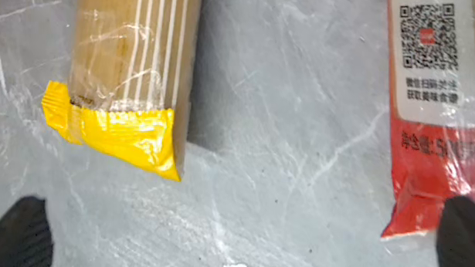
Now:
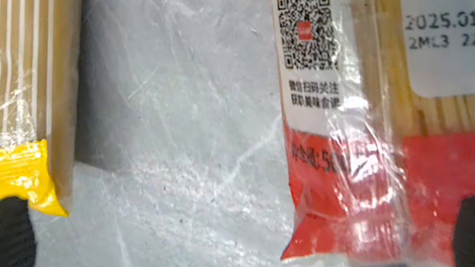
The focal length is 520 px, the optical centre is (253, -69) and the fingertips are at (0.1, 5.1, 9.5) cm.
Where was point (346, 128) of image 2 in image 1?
[461, 120]
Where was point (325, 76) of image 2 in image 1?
[445, 75]
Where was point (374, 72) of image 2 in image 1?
out of view
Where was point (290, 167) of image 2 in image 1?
[396, 156]
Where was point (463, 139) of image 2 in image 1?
out of view
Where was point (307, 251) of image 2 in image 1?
[410, 229]
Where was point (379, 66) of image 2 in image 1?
out of view
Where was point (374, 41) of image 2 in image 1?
out of view
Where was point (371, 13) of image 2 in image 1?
out of view
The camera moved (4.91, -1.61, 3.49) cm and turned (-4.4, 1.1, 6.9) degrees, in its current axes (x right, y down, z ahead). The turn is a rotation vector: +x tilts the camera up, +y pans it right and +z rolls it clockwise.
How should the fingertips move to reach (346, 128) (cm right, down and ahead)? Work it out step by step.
In image 1: (461, 120)
Lens distortion: small
Without the rotation = (461, 120) rotated by (4.4, -1.1, -6.9) degrees = (463, 50)
Parallax in x = 463 − 346 = 117 px
Pixels from centre = 463 − 253 = 210 px
Depth = (focal length × move right − pixels from centre × move ahead) ÷ parallax = (520 × 4.91 − 210 × 3.49) ÷ 117 = (2553.2 − 732.9) ÷ 117 = 1820.3 ÷ 117 = 15.6 cm
Right of the camera ≈ 2.8 cm
Down from the camera ≈ 5.5 cm
Offset = (right, down, depth) − fingertips = (2.8, 5.5, 15.6) − (0.1, 5.1, 9.5) = (2.7, 0.4, 6.1) cm
Would closing now pinch that exact spot? no
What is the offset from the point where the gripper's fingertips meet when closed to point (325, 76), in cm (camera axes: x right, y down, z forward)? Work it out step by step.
In image 1: (445, 75)
Lens distortion: small
Without the rotation = (445, 75) rotated by (4.4, -1.1, -6.9) degrees = (444, 9)
Parallax in x = 444 − 325 = 119 px
Pixels from centre = 444 − 253 = 191 px
Depth = (focal length × move right − pixels from centre × move ahead) ÷ parallax = (520 × 4.91 − 191 × 3.49) ÷ 119 = (2553.2 − 666.59) ÷ 119 = 1886.61 ÷ 119 = 15.9 cm
Right of the camera ≈ 2.2 cm
Down from the camera ≈ 4.1 cm
Offset = (right, down, depth) − fingertips = (2.2, 4.1, 15.9) − (0.1, 5.1, 9.5) = (2.1, -1.0, 6.4) cm
Would closing now pinch that exact spot? no
